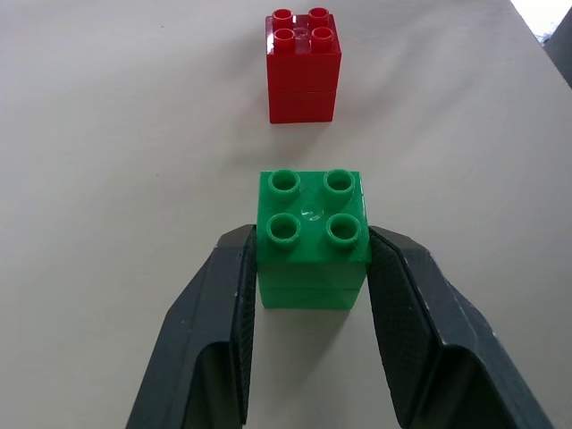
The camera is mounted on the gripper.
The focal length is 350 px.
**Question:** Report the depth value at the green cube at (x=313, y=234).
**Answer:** 8.9 centimeters

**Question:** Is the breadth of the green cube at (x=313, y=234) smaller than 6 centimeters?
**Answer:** Yes

